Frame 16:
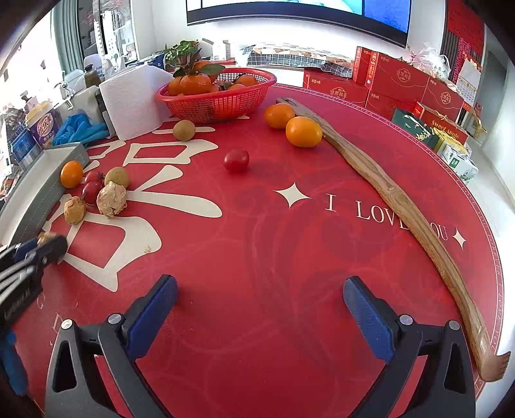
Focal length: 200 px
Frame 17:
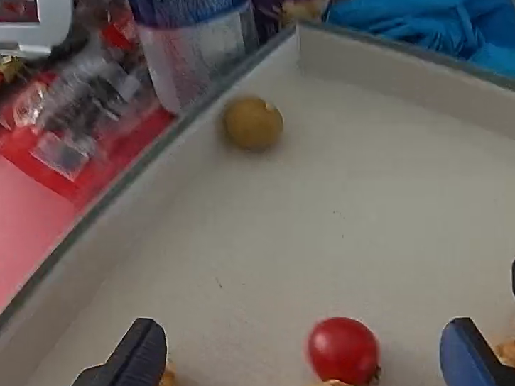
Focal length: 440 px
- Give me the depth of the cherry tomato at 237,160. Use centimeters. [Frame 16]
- 16.1 centimetres
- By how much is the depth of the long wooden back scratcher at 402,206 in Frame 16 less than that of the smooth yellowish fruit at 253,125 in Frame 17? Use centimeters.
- 6.3 centimetres
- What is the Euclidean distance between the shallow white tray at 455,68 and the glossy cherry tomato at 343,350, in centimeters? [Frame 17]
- 15.7 centimetres
